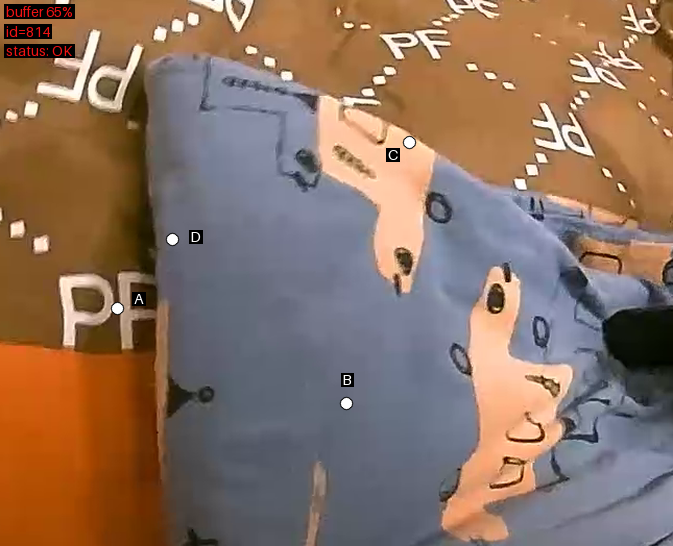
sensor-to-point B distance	180 millimetres
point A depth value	212 millimetres
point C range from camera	235 millimetres
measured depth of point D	189 millimetres
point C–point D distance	84 millimetres
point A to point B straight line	75 millimetres
